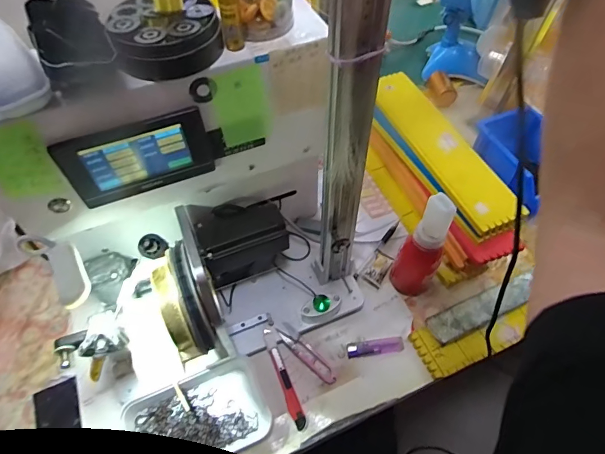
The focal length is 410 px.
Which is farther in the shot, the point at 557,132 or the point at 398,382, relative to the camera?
the point at 398,382

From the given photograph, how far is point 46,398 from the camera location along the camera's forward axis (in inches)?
23.10

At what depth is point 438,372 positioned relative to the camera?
545 millimetres

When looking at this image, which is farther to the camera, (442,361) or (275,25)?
(442,361)

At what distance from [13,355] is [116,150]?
44.5 cm

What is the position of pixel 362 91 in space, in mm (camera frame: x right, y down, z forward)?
(50, -112, 336)

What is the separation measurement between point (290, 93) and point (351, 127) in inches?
3.69

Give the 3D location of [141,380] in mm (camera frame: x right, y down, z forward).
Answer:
(-221, 211, 558)

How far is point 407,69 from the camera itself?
0.906 m

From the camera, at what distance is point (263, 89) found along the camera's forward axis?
40.1 cm

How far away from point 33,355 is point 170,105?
0.484 m

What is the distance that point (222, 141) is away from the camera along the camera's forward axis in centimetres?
42.7

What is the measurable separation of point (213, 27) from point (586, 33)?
0.905ft

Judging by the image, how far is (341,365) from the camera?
22.33 inches

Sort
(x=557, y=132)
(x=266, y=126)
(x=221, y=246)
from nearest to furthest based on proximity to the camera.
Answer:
1. (x=557, y=132)
2. (x=266, y=126)
3. (x=221, y=246)

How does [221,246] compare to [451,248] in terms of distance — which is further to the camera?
[451,248]

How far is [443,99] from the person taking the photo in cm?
81.8

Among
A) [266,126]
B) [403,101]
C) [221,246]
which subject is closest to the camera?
[266,126]

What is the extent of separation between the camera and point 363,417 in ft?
1.743

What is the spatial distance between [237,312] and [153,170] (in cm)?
26.1

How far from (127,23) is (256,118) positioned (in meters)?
0.141

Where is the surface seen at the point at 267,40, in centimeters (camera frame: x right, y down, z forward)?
(-3.4, -17.8, 38.7)

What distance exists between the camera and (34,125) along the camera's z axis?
346mm
